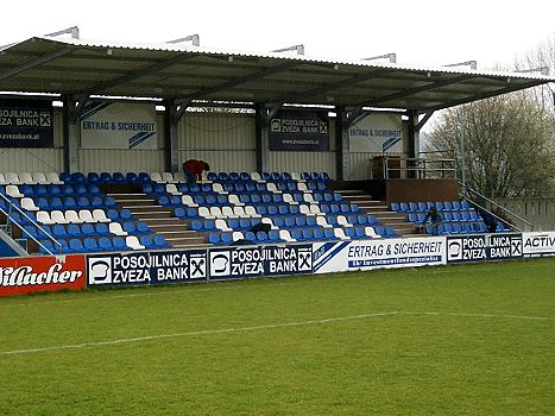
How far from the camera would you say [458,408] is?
9.99 metres

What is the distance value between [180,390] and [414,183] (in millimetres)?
29587

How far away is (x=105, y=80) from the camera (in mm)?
31294

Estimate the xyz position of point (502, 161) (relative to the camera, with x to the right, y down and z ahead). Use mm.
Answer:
(13926, -2911, 63022)

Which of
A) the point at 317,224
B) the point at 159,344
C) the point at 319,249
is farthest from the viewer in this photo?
the point at 317,224

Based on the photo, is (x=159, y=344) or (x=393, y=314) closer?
(x=159, y=344)

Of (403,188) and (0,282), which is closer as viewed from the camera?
(0,282)

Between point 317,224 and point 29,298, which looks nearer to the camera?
point 29,298

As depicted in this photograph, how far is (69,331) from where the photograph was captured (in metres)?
17.0

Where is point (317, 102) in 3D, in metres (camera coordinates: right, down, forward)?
(1.56, -4.06, 39.05)

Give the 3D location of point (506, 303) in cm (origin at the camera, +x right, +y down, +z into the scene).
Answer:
(459, 192, 2034)

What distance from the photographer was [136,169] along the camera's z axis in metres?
35.1

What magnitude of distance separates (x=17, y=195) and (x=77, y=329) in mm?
14318

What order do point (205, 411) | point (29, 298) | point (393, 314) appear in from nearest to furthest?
1. point (205, 411)
2. point (393, 314)
3. point (29, 298)

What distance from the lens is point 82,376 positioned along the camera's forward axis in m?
12.4

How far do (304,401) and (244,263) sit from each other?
56.4ft

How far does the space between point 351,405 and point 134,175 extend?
2499cm

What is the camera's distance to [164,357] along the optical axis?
1383 centimetres

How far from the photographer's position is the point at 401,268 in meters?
31.5

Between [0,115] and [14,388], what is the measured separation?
2172cm

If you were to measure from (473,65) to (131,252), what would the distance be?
1469 centimetres

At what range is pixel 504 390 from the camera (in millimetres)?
10880

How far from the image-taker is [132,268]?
25.5m
